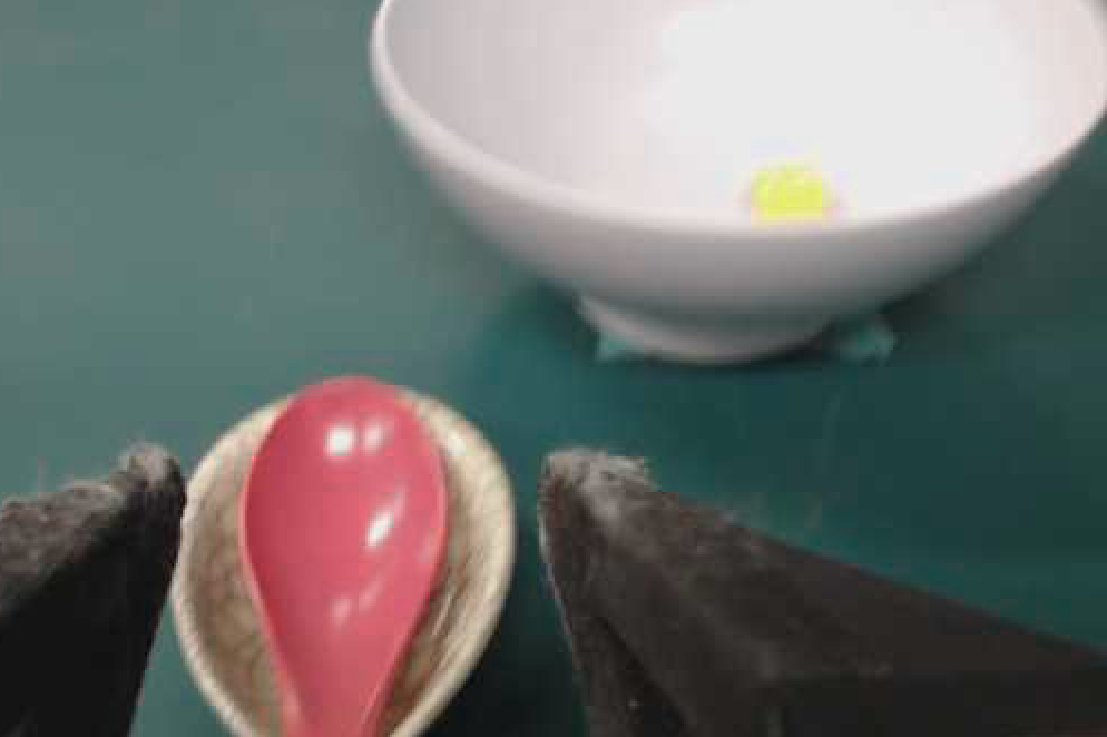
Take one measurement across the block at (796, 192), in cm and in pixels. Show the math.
Physical size ~ 1.7 cm
Opposite edges: (750, 196), (826, 191)
Apparent size = sqrt((826 - 750)**2 + (196 - 191)**2) = 76 px
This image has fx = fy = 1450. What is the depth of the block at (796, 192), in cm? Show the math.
Distance = focal length * physical size / apparent size = 1450 * 1.7 / 76 = 32.4 cm
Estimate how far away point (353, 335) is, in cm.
34.9
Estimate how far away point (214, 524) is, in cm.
27.9
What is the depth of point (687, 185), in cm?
36.6
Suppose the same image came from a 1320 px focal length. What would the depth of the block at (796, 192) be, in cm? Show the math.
Distance = focal length * physical size / apparent size = 1320 * 1.7 / 76 = 29.5 cm
